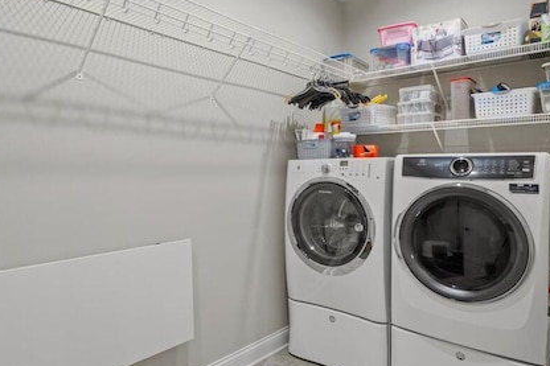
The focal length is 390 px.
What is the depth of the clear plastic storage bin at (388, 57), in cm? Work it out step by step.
Opposite edges: (370, 54), (411, 48)
Actual size ≈ 27.8 cm
Size in pixels = sqrt((411 - 370)^2 + (54 - 48)^2) = 41 px
Depth = focal length * actual size / size in pixels = 390 * 27.8 / 41 = 264.4 cm
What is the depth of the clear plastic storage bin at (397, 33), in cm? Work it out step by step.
Opposite edges: (377, 33), (417, 26)
Actual size ≈ 27.5 cm
Size in pixels = sqrt((417 - 377)^2 + (33 - 26)^2) = 41 px
Depth = focal length * actual size / size in pixels = 390 * 27.5 / 41 = 261.6 cm
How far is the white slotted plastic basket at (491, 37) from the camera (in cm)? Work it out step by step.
Opposite edges: (463, 43), (526, 30)
Actual size ≈ 37.0 cm
Size in pixels = sqrt((526 - 463)^2 + (43 - 30)^2) = 64 px
Depth = focal length * actual size / size in pixels = 390 * 37.0 / 64 = 225.5 cm
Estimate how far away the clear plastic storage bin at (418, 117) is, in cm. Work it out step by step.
Opposite edges: (396, 119), (439, 116)
Actual size ≈ 27.9 cm
Size in pixels = sqrt((439 - 396)^2 + (119 - 116)^2) = 43 px
Depth = focal length * actual size / size in pixels = 390 * 27.9 / 43 = 253.0 cm
